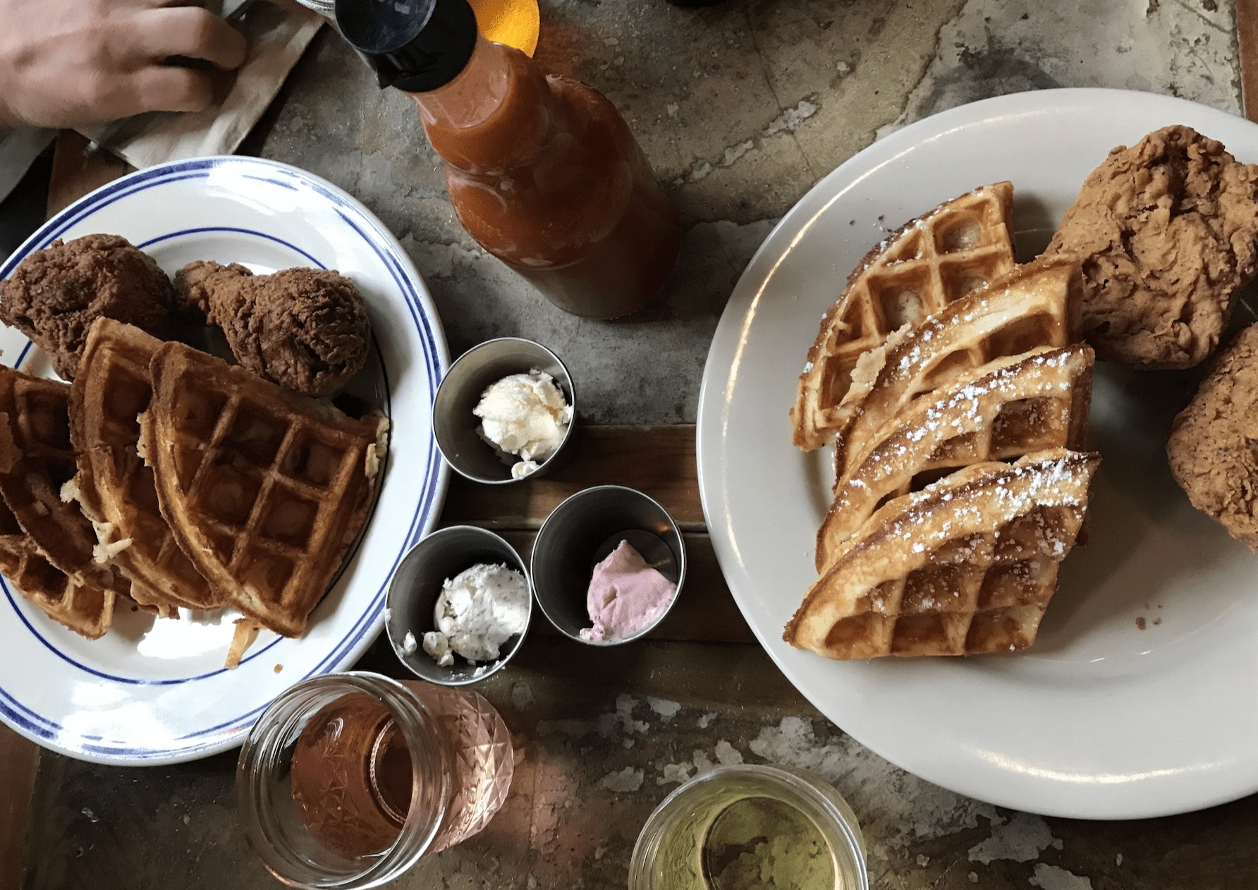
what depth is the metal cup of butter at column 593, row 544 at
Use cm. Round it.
46 cm

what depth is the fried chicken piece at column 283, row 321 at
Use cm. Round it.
45 cm

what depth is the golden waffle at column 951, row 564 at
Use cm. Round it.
37 cm

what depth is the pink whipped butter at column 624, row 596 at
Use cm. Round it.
42 cm

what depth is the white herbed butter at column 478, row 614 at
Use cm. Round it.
44 cm

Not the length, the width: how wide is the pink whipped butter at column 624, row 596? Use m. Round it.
0.04 m

